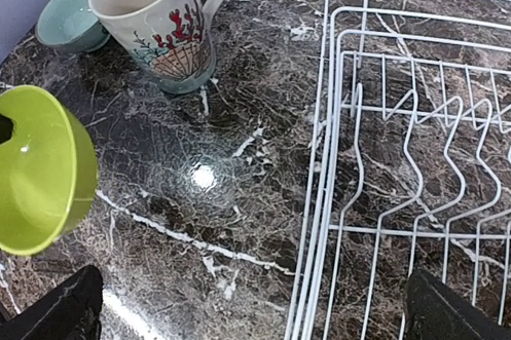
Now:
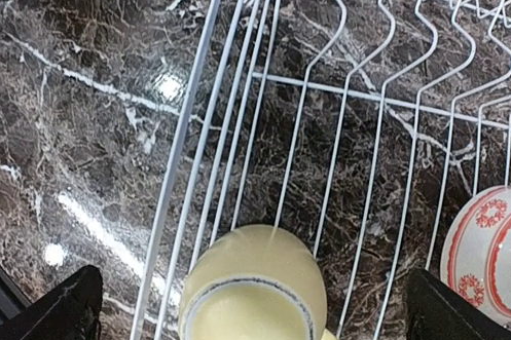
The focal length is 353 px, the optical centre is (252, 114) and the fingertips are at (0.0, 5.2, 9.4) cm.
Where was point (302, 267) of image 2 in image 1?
out of view
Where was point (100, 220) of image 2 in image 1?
out of view
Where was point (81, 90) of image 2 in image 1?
[154, 237]
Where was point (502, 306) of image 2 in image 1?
out of view
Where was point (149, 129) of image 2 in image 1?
[228, 277]
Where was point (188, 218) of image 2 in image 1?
out of view
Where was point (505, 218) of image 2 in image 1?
out of view
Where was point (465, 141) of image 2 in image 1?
out of view
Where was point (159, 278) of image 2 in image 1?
out of view
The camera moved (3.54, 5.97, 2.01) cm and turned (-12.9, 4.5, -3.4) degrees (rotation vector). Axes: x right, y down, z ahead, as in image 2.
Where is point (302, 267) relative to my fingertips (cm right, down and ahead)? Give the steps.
Same point in image 1: out of view, so can't triangulate
Depth by eye ≈ 17.3 cm
Right of the camera ≈ 2.7 cm
Down from the camera ≈ 8.0 cm
Offset = (right, down, depth) − fingertips = (2.7, 8.0, 17.3) − (0.0, 5.2, 9.4) = (2.7, 2.8, 7.9) cm
Would the fingertips close on that exact spot? no
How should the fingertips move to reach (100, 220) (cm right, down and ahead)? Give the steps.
Same point in image 1: out of view, so can't triangulate
Depth by eye ≈ 26.7 cm
Right of the camera ≈ -12.7 cm
Down from the camera ≈ 8.8 cm
Offset = (right, down, depth) − fingertips = (-12.7, 8.8, 26.7) − (0.0, 5.2, 9.4) = (-12.7, 3.6, 17.3) cm
Would the fingertips close on that exact spot? no
